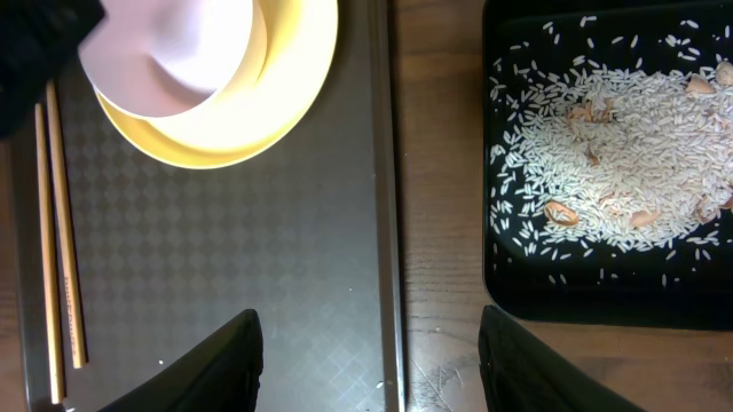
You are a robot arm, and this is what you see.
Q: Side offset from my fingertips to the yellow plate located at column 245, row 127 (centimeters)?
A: About 8.4 cm to the left, I think.
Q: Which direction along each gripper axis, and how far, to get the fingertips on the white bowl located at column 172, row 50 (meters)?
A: The hand-frame displacement from the fingertips to the white bowl located at column 172, row 50 is 0.140 m to the left, 0.061 m up and 0.216 m forward.
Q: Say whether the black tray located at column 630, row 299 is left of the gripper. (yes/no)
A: No.
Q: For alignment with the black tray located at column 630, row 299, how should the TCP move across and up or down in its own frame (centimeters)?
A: You'd move 15.7 cm to the right and 7.0 cm down.
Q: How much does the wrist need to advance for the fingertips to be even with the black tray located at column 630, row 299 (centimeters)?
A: 10.4 cm in the pointing direction.
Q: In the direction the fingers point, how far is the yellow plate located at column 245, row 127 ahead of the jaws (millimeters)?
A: Roughly 186 mm ahead of the tips.
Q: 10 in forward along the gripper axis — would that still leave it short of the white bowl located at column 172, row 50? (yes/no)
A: No.
